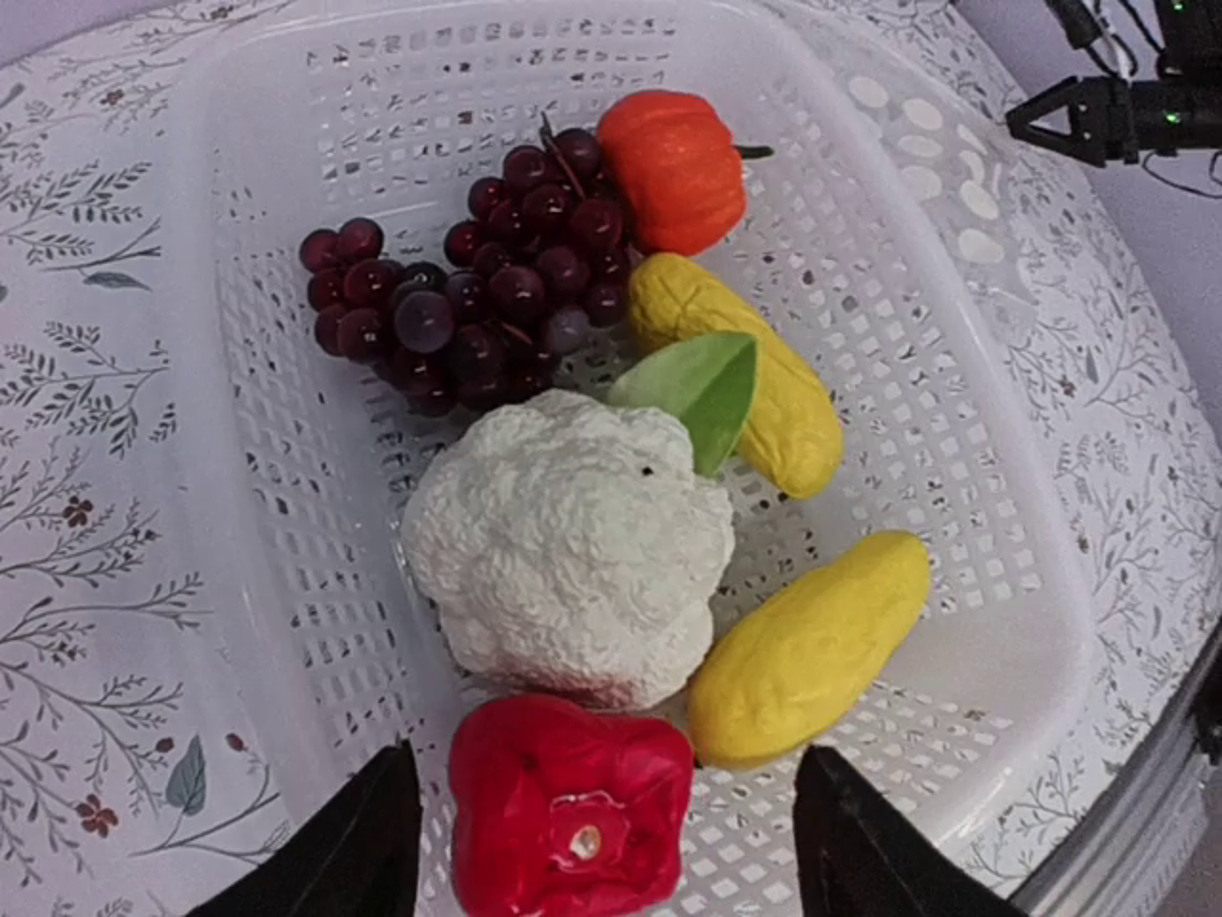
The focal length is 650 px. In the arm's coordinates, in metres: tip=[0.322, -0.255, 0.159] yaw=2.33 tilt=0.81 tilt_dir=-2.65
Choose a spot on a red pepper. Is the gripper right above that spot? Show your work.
Red pepper: pixel (571, 803)
Spot straight below the gripper: (540, 735)
Offset right in the picture ≈ 0.008 m
Offset up in the picture ≈ -0.019 m
Picture right, in the arm's axes = (cos(yaw), sin(yaw)) = (cos(2.33), sin(2.33)) = (-0.688, 0.725)
Picture up, in the arm's axes = (-sin(yaw), cos(yaw)) = (-0.725, -0.688)
Move = offset right × picture right + offset up × picture up = 0.008 × (-0.688, 0.725) + (-0.019) × (-0.725, -0.688) = (0.008, 0.019) m
Target = tip + move = (0.322, -0.255) + (0.008, 0.019) = (0.330, -0.236) m
Length of the move = √(0.008² + 0.019²) = 0.021 m
Lined up (within 0.02 m)? 0.021 ≥ 0.02, so no
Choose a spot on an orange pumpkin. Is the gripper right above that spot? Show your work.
Orange pumpkin: pixel (671, 167)
Spot straight below the gripper: (540, 735)
Offset right in the picture ≈ 0.048 m
Offset up in the picture ≈ 0.203 m
Picture right, in the arm's axes = (cos(yaw), sin(yaw)) = (cos(2.33), sin(2.33)) = (-0.688, 0.725)
Picture up, in the arm's axes = (-sin(yaw), cos(yaw)) = (-0.725, -0.688)
Move = offset right × picture right + offset up × picture up = 0.048 × (-0.688, 0.725) + 0.203 × (-0.725, -0.688) = (-0.180, -0.105) m
Target = tip + move = (0.322, -0.255) + (-0.180, -0.105) = (0.142, -0.360) m
Length of the move = √((-0.180)² + (-0.105)²) = 0.208 m
Lined up (within 0.02 m)? 0.208 ≥ 0.02, so no
